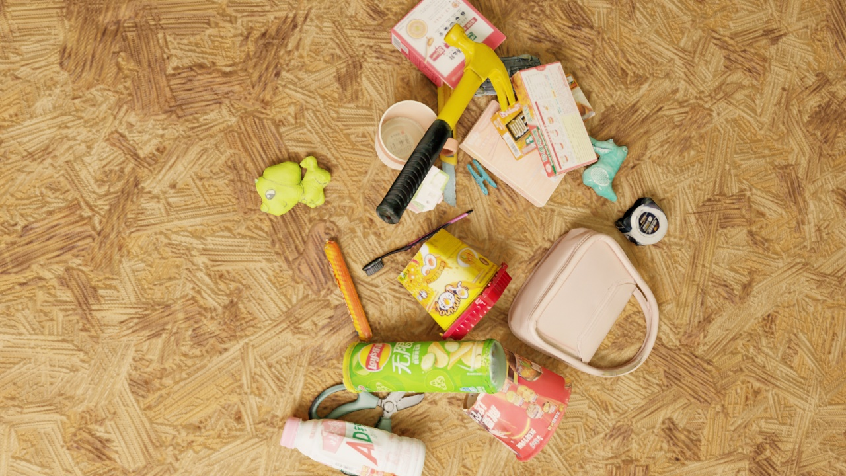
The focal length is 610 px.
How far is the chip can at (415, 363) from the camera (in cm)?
81.9
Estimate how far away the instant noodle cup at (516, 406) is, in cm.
86.5
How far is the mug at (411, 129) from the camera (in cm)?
85.1
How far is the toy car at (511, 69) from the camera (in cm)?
90.8
